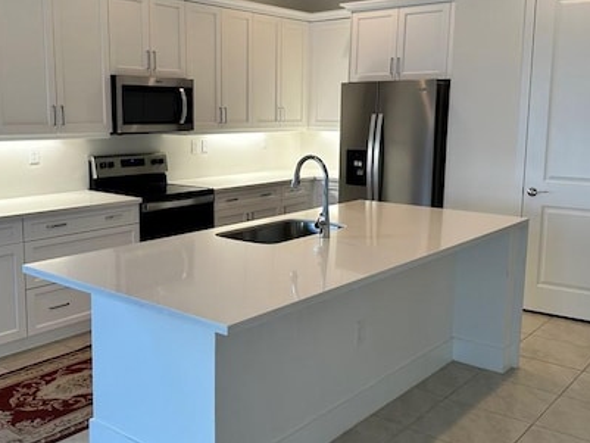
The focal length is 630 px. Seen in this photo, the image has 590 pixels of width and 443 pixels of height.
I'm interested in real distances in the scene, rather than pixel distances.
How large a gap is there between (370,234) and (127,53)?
2.29 meters

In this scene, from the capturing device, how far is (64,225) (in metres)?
3.68

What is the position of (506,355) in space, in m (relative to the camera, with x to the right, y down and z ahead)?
(1.18, 0.75, 3.65)

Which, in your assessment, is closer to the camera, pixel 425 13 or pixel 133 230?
pixel 133 230

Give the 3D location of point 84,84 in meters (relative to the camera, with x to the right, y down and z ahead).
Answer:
(-1.38, -0.90, 4.00)

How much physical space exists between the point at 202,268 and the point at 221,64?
3.07m

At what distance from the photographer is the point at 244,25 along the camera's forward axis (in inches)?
205

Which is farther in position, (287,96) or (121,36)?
(287,96)

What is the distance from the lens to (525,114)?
456cm

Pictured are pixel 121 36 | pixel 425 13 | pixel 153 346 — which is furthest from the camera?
pixel 425 13

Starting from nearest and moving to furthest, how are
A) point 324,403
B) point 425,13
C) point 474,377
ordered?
point 324,403
point 474,377
point 425,13

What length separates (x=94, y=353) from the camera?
8.28 ft

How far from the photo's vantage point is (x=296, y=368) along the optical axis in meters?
2.56

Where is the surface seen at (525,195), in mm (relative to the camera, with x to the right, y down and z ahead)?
(1638, -191, 4632)

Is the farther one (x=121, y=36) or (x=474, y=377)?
(x=121, y=36)

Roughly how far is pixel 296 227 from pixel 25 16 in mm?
2070

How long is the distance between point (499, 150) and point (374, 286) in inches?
86.1

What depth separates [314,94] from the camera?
19.6 ft

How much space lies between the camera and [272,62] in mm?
5541

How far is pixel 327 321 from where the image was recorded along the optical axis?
2.71 meters

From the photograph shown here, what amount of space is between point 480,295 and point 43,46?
9.79 ft

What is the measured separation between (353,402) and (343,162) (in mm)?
2671

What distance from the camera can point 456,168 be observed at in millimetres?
4887
